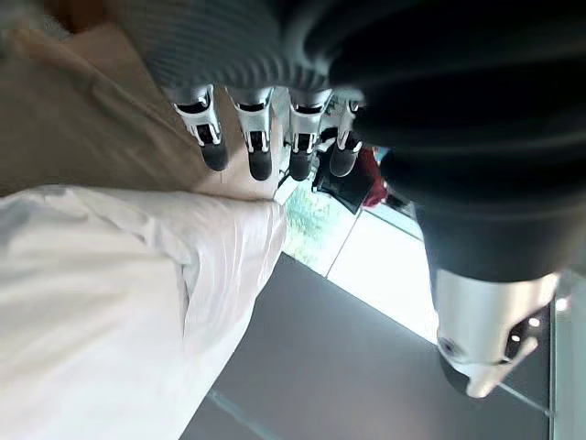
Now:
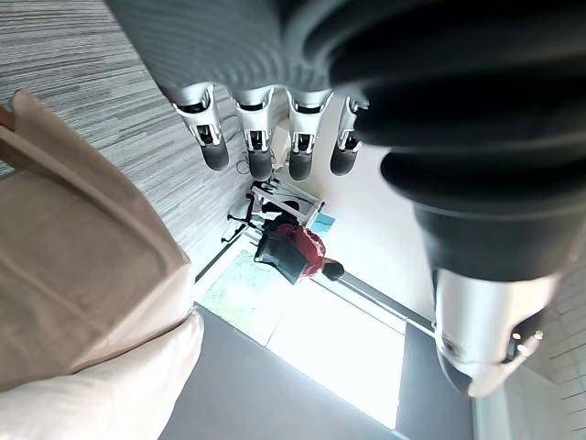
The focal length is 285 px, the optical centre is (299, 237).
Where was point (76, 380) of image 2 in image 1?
[202, 198]
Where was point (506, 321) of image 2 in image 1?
on the gripper
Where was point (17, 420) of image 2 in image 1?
[159, 211]
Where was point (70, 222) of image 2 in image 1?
hidden
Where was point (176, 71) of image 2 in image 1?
on the gripper
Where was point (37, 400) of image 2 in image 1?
[172, 201]
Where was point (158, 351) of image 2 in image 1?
[260, 211]
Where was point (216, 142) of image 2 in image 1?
on the gripper
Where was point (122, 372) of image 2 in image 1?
[237, 209]
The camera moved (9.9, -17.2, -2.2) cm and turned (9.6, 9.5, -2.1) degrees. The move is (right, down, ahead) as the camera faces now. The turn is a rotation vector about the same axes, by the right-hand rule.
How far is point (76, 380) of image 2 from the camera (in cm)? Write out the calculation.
In image 1: (202, 198)
Lens distortion: small
With the camera's turn undone = (202, 198) rotated by (-9.6, -9.5, 2.1) degrees = (148, 240)
Parallax in y = 240 - 380 = -140 px
Pixels from centre = 240 - 237 = 3 px
Depth = (focal length × move down - pixels from centre × move ahead) / parallax = (285 × (-17.2) - 3 × (-2.2)) / (-140) = (-4902 - (-6.6)) / (-140) = -4895.4 / (-140) = 35.0 cm
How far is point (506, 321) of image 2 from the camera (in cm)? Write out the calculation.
In image 1: it moves with the camera, so can't triangulate
Estimated depth ≈ 9.2 cm
